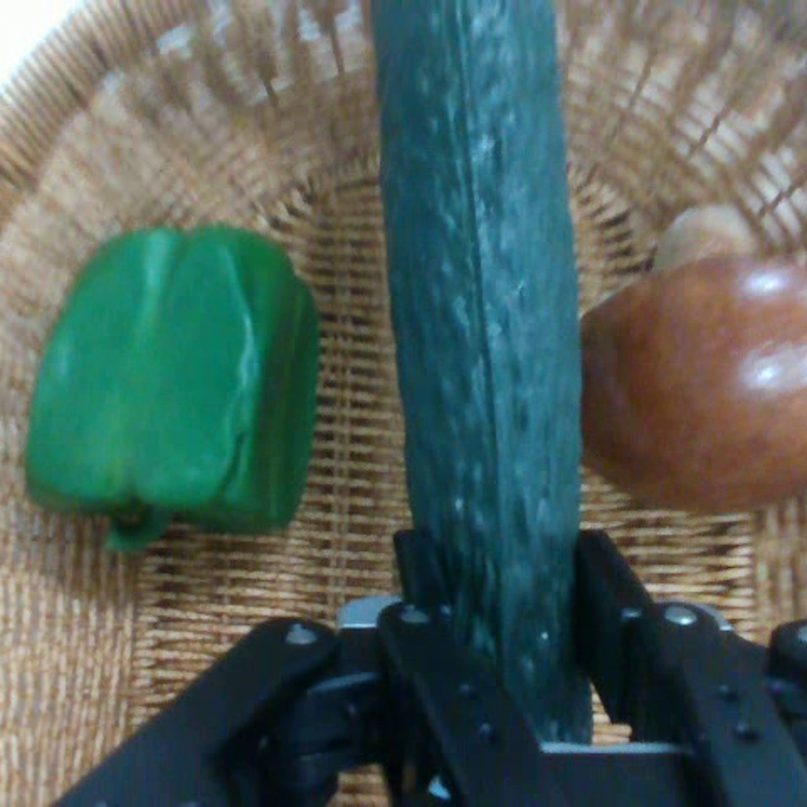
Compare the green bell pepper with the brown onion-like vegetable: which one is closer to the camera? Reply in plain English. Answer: Comparing the green bell pepper and the brown onion-like vegetable, the smaller distance from the camera belongs to the brown onion-like vegetable.
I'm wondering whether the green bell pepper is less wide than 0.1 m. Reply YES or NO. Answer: YES
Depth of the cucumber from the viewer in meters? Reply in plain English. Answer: The camera is separated from the cucumber by 0.165 m.
